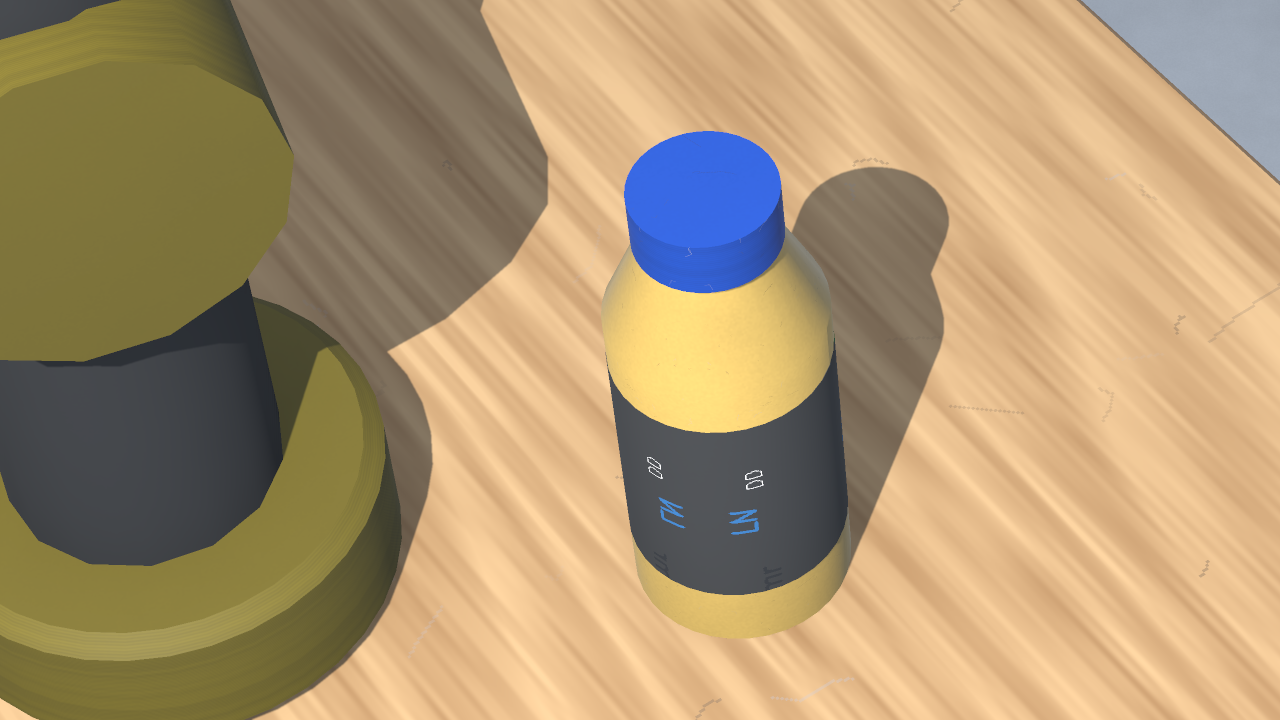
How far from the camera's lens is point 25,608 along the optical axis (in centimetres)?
91.7

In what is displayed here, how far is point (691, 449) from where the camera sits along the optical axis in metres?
0.90

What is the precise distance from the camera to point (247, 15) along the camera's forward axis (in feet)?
3.51

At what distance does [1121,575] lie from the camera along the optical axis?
0.94m

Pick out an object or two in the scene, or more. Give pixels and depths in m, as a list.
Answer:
- bottle [725,394]: 0.881 m

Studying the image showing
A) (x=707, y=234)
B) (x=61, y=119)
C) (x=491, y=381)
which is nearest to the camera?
(x=61, y=119)

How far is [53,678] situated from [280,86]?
18.7cm

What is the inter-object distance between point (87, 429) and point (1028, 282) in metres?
0.22

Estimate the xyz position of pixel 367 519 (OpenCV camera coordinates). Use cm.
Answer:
(-5.5, 3.2, 93.0)

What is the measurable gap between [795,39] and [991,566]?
0.16 meters

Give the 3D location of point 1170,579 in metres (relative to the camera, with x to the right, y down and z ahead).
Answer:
(0.109, 0.045, 0.941)

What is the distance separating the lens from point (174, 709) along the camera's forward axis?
3.035ft

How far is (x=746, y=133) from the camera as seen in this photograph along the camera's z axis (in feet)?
3.39

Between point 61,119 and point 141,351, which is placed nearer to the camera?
point 61,119

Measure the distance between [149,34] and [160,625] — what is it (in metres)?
0.15

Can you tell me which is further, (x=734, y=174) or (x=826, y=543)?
(x=826, y=543)

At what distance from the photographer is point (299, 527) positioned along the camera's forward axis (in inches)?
36.40

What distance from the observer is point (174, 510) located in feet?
2.99
